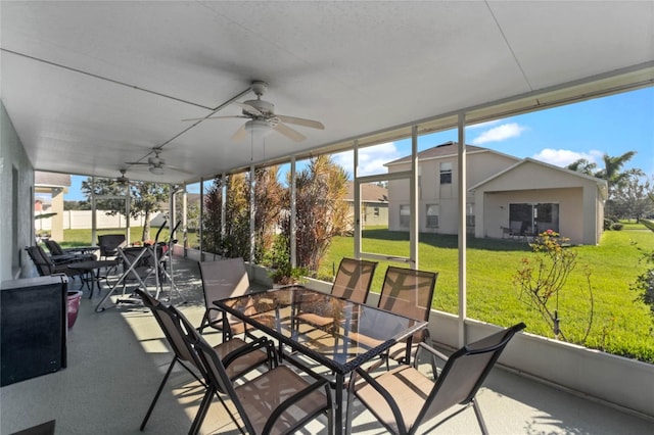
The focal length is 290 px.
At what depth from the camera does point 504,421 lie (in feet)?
7.00

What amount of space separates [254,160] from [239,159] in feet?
1.09

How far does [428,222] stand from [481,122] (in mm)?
1336

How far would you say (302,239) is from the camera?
5.74 meters

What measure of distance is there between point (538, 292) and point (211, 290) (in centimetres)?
353

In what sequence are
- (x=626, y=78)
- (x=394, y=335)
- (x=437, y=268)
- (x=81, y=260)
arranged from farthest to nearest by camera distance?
(x=81, y=260) > (x=437, y=268) > (x=626, y=78) > (x=394, y=335)

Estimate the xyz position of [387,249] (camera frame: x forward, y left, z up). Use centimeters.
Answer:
(420, -88, -47)

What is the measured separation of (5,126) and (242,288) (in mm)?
3417

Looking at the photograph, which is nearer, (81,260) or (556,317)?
(556,317)

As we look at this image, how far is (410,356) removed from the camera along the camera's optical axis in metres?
2.35

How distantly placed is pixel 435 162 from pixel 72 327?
5.14 metres

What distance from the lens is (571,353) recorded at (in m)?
2.54

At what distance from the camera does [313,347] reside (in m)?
1.90

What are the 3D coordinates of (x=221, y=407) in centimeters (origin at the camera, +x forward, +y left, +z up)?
(226, 82, -148)

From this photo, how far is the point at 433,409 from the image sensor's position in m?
1.47

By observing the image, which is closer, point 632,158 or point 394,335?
point 394,335

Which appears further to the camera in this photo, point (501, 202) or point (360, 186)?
point (360, 186)

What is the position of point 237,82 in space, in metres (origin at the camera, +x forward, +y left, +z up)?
(2.64, 0.81, 1.23)

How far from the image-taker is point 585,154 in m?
2.77

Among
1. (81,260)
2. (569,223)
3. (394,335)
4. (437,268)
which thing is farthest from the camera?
(81,260)

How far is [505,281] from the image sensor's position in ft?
13.2

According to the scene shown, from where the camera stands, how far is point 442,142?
145 inches

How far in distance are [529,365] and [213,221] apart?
7.77m
